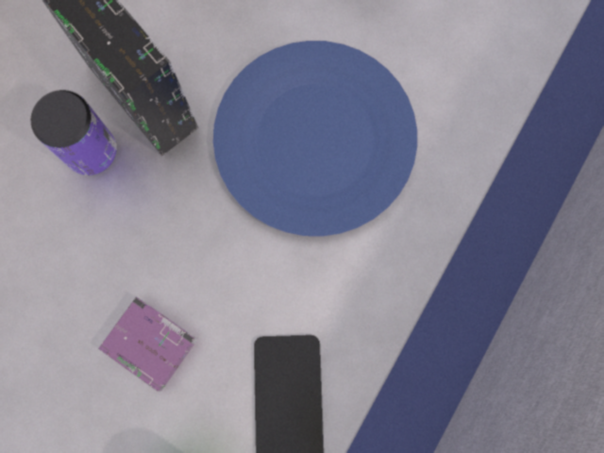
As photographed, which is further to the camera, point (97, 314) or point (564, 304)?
point (564, 304)

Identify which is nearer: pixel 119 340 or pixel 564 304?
pixel 119 340

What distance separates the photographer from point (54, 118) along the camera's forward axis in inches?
32.83

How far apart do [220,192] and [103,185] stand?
14.3cm

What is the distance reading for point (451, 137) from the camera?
3.129 ft

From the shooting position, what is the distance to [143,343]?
87.9 centimetres

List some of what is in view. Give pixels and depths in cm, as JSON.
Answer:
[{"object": "box", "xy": [128, 67], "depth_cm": 75.7}]

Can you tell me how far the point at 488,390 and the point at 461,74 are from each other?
0.63 meters

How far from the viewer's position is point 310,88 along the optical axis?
0.96m

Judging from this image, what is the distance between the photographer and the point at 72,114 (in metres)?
0.83

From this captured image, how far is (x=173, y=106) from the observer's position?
85.1cm

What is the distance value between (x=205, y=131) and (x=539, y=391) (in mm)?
575

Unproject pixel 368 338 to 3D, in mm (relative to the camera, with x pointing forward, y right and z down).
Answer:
(906, 78, 131)

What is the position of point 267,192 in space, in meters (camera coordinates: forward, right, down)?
(0.931, -0.041, -0.040)

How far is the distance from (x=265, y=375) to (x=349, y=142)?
29.8cm

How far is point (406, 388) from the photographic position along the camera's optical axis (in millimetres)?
1548

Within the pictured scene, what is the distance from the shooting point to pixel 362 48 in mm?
978

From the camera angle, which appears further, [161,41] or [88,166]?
[161,41]
